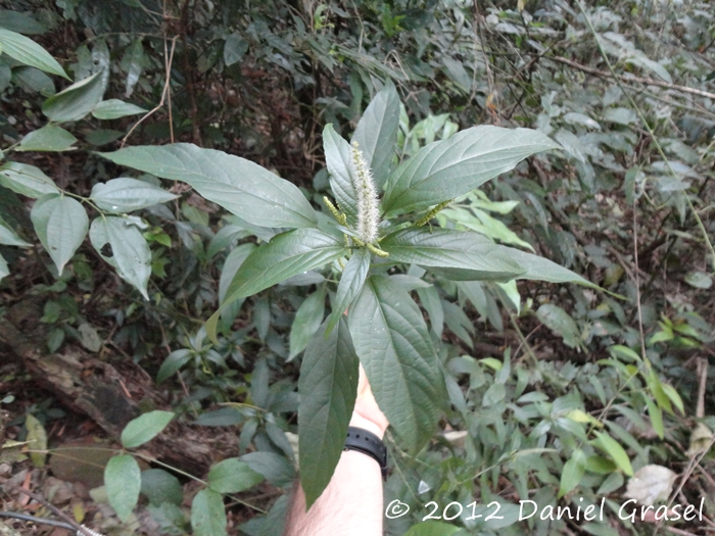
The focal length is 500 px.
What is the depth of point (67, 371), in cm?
88.5
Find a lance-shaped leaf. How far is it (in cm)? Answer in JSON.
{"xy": [225, 182], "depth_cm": 38.2}
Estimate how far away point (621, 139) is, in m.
0.906
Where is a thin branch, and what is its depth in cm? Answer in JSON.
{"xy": [162, 93], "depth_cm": 72.2}
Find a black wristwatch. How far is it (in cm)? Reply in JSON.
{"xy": [368, 446], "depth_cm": 53.6}
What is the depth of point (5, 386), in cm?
88.8
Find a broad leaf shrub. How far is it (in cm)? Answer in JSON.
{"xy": [365, 260], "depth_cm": 37.2}
